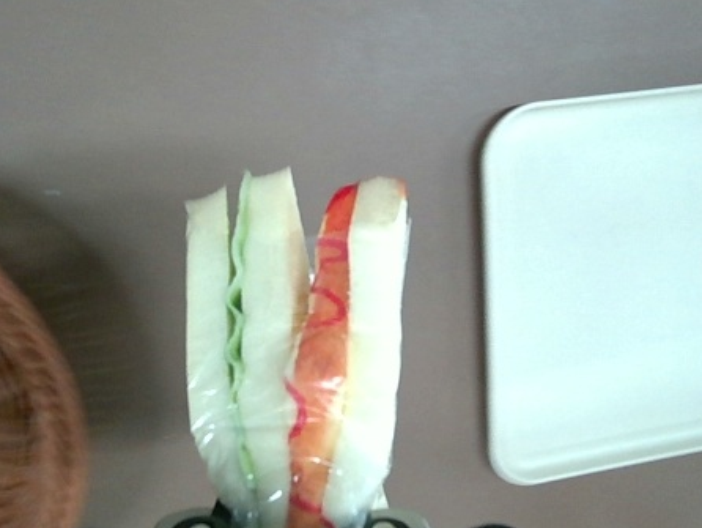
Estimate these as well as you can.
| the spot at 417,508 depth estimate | 441 mm |
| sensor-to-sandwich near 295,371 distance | 120 mm |
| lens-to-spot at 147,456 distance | 391 mm |
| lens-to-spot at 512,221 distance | 387 mm |
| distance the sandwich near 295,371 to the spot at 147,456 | 315 mm |
